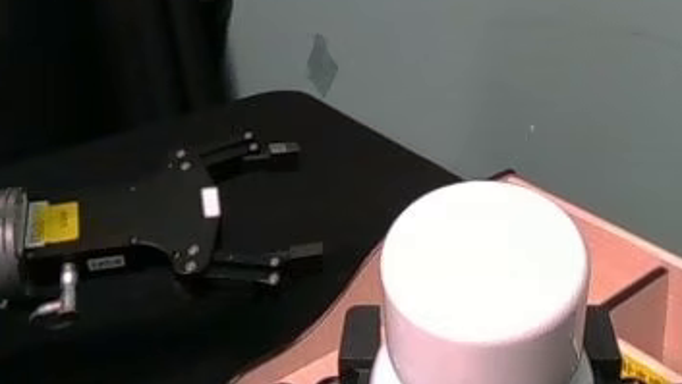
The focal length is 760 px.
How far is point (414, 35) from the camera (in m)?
0.73
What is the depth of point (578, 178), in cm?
60.3
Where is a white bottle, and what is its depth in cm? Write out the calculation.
Position in the image: (482, 375)
Opposite edges: (386, 342), (583, 334)
Apparent size = √((583 - 386)² + (342 - 334)²) = 197 px
Actual size ≈ 3.1 cm
Depth = focal length × actual size / apparent size = 760 × 3.1 / 197 = 12.0 cm
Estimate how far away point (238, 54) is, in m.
1.08
